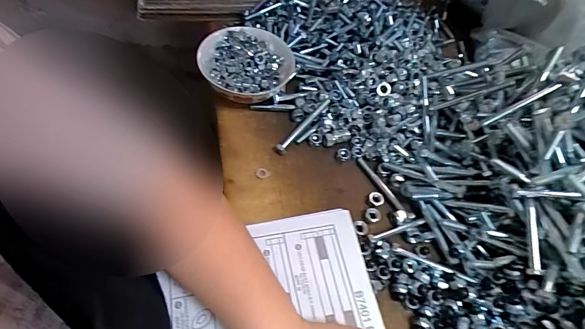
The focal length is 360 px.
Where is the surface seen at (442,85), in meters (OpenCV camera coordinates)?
(0.226, -0.120, 0.539)

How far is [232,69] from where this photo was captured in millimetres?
487

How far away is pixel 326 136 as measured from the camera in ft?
1.659

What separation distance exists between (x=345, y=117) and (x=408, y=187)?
130 millimetres

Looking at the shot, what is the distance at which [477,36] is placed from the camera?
65.8cm

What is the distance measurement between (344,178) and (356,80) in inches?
5.80

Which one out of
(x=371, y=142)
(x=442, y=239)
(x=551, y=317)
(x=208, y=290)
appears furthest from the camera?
(x=371, y=142)

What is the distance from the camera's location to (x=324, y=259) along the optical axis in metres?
0.404

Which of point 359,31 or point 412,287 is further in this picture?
point 359,31

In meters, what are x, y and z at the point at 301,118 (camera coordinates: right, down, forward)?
(0.013, -0.066, 0.519)

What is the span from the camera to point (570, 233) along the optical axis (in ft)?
1.185

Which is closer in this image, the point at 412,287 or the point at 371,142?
the point at 412,287

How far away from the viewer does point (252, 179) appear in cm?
46.1

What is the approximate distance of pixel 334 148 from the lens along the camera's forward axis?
1.655ft

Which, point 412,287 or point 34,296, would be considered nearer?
point 34,296

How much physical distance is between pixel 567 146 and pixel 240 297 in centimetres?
38.3

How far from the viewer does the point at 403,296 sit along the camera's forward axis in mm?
397

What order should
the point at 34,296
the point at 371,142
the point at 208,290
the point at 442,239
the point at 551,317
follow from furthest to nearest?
the point at 371,142, the point at 442,239, the point at 551,317, the point at 208,290, the point at 34,296

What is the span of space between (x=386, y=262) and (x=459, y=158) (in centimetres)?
17.8

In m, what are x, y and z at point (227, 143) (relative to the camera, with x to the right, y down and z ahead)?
(-0.087, -0.028, 0.481)

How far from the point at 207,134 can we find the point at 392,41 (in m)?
0.680

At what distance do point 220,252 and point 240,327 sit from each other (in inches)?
2.62

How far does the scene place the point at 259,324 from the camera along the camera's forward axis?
11.92 inches
